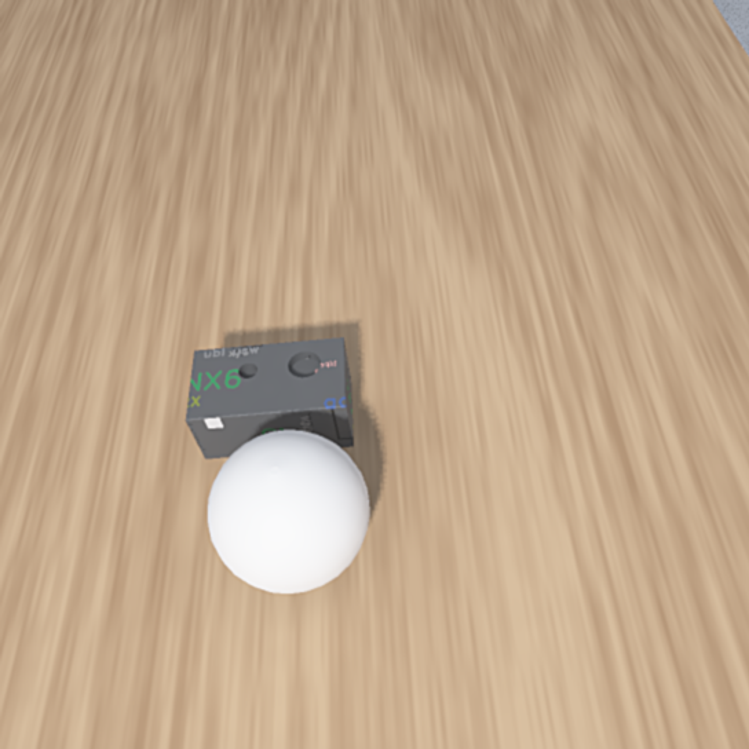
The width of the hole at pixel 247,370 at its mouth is 0.01 m.
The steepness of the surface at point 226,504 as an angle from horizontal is 41°.
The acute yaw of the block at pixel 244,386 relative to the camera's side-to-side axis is 3°.
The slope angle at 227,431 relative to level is 90°.
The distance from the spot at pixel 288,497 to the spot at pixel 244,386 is 0.09 m.
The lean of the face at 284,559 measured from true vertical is 28°.
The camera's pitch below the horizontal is 53°.
